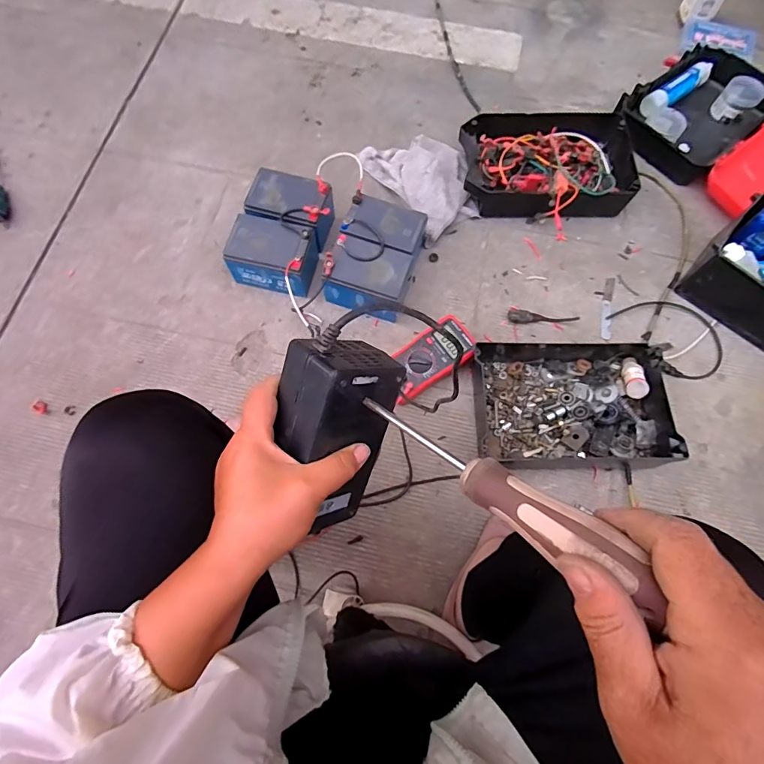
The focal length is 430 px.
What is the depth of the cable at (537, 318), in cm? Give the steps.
Endpoints: (508, 310), (577, 320)
Real span ≈ 14.2 cm
Span in pixels = √((577 − 508)² + (320 − 310)²) = 70 px
Distance from the camera = focal length × real span ÷ span in pixels = 430 × 14.2 ÷ 70 = 87.2 cm
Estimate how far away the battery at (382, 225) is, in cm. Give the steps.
Endpoints: (347, 213), (423, 240)
Real span ≈ 16.3 cm
Span in pixels = √((423 − 347)² + (240 − 213)²) = 81 px
Distance from the camera = focal length × real span ÷ span in pixels = 430 × 16.3 ÷ 81 = 86.5 cm
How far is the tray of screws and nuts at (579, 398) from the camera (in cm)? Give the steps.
Endpoints: (473, 404), (670, 406)
Real span ≈ 35.5 cm
Span in pixels = √((670 − 473)² + (406 − 404)²) = 197 px
Distance from the camera = focal length × real span ÷ span in pixels = 430 × 35.5 ÷ 197 = 77.5 cm
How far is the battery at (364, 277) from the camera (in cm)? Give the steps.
Endpoints: (331, 252), (411, 275)
Real span ≈ 16.2 cm
Span in pixels = √((411 − 331)² + (275 − 252)²) = 83 px
Distance from the camera = focal length × real span ÷ span in pixels = 430 × 16.2 ÷ 83 = 83.9 cm
